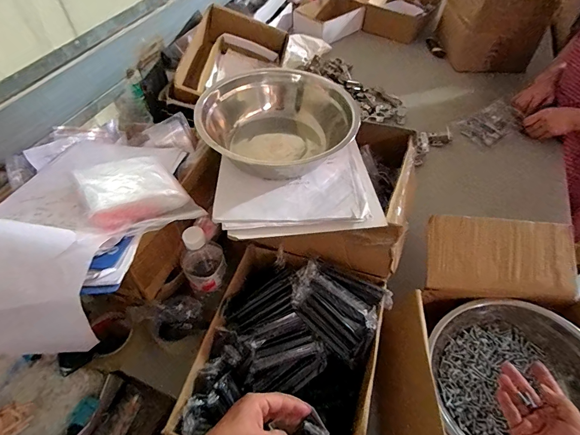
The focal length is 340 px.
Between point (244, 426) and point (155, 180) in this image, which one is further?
point (155, 180)

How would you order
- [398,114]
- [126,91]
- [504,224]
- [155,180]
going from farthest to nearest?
[398,114] → [126,91] → [504,224] → [155,180]

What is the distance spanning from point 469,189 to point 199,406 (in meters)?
0.757

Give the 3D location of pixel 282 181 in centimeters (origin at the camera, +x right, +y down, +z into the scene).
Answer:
(-1.1, -5.6, 53.2)

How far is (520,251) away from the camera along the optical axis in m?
0.567

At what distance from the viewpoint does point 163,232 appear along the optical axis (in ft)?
1.687

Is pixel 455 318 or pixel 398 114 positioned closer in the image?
pixel 455 318

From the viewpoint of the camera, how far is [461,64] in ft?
4.050

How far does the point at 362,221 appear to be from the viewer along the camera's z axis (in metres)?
0.487

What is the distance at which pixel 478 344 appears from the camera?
58.2cm

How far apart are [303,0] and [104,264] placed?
1.490 metres

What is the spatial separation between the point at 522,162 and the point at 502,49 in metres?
0.502

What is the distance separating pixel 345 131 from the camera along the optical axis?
0.510 metres

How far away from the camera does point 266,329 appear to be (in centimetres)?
55.0

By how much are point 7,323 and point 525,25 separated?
1.493m

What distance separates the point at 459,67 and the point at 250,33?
31.87 inches

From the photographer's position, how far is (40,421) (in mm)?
535

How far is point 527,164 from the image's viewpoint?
0.908 m

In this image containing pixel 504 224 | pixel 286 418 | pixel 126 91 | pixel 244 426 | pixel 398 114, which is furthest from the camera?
pixel 398 114

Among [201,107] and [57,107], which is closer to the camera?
[201,107]

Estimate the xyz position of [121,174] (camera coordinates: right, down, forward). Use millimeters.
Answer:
(-255, -65, 520)

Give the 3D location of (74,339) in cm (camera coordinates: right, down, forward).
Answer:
(-28.9, 16.4, 46.3)

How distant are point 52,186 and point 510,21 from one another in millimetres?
1371
